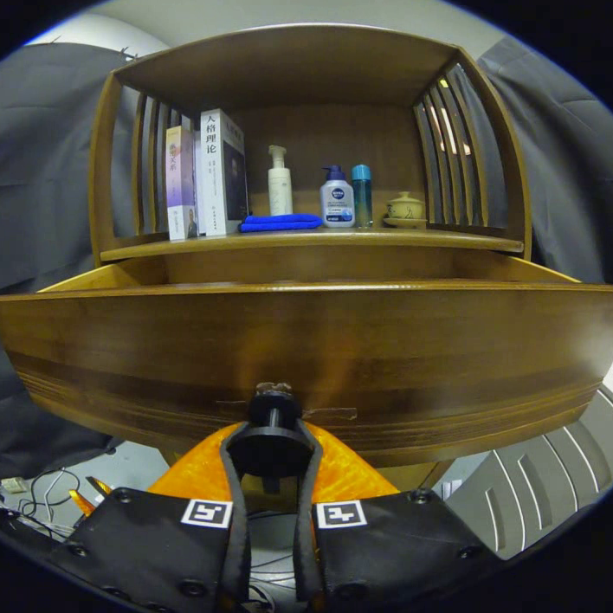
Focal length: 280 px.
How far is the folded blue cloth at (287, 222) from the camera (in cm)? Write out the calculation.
Actual size ≈ 13.9 cm
Edge pixels: (240, 225), (322, 220)
Apparent size = √((322 - 240)² + (225 - 220)²) = 82 px
Distance = focal length · actual size / apparent size = 280 · 13.9 / 82 = 47.5 cm
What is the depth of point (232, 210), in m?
0.459
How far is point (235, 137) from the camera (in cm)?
44.8
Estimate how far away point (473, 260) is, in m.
0.307
